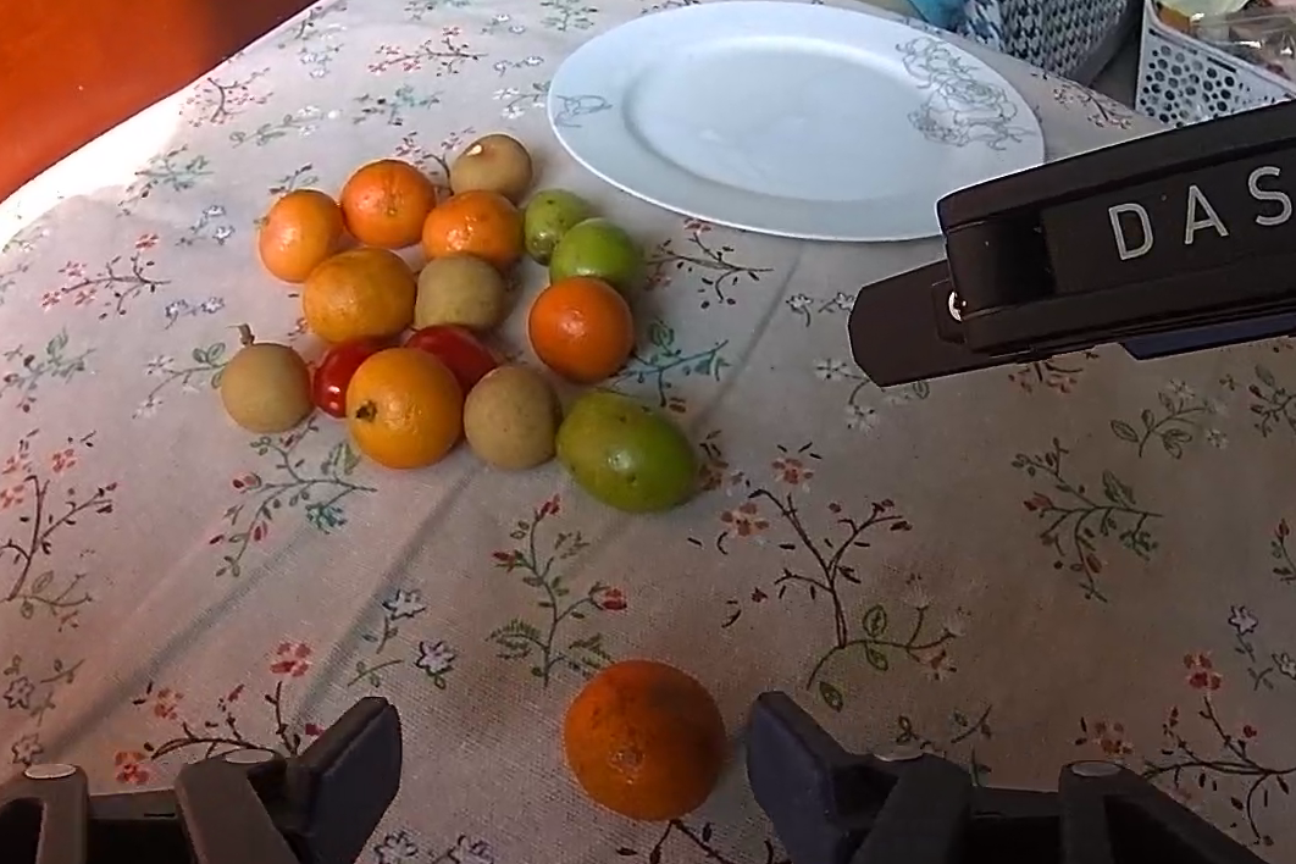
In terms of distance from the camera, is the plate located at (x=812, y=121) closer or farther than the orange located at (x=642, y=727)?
farther
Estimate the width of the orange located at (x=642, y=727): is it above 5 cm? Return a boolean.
False
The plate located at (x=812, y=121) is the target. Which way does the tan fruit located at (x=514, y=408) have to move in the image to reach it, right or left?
right
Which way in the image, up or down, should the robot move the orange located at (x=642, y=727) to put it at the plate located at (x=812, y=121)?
up
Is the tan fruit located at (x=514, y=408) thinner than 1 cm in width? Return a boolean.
False
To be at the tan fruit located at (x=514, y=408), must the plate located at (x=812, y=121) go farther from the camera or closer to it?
closer
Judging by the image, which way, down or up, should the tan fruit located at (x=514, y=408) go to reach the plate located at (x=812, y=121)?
up
